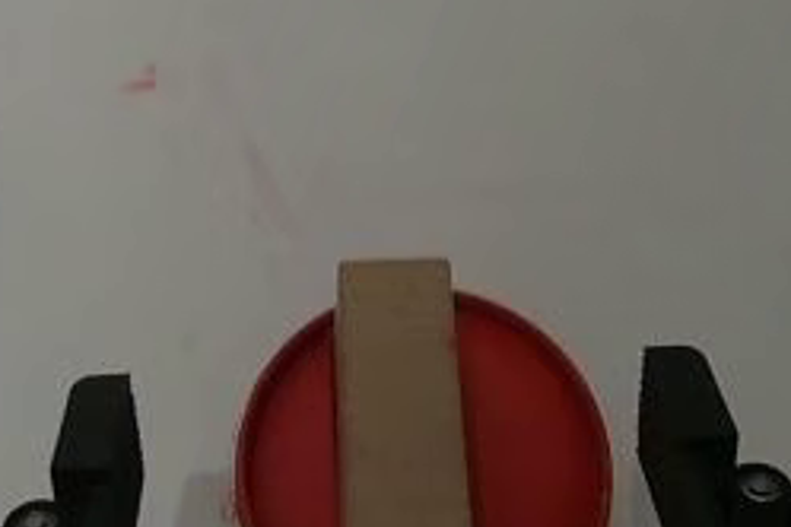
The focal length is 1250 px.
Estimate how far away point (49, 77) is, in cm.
26.9
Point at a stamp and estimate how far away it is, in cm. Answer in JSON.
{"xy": [405, 420], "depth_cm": 20.6}
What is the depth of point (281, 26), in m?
0.278
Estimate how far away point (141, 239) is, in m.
0.251
